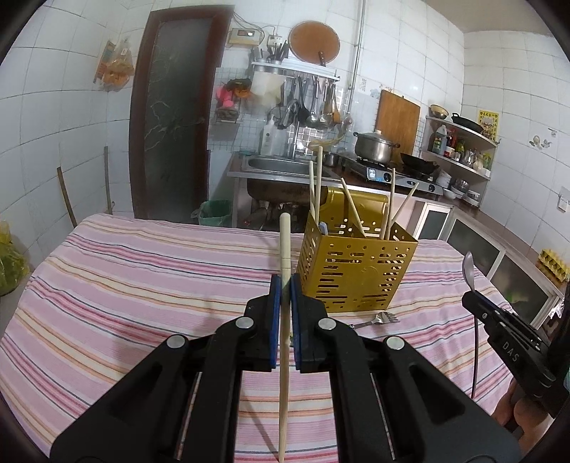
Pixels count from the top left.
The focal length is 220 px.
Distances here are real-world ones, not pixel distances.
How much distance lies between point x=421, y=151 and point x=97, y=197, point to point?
About 2716 millimetres apart.
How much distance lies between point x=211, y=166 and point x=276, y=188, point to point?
About 646 millimetres apart.
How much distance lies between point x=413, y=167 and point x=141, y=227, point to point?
About 1564 millimetres apart.
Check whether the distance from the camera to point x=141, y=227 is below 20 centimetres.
No
